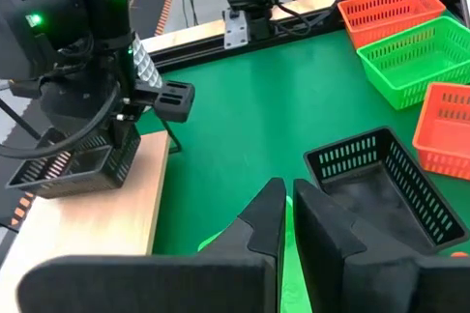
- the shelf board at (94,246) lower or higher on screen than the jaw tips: Lower.
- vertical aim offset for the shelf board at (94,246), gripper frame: 19.0 cm down.
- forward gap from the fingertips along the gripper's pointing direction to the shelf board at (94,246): 21.0 cm.
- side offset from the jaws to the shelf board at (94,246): 21.0 cm to the left.
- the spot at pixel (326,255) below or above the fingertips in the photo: Below.
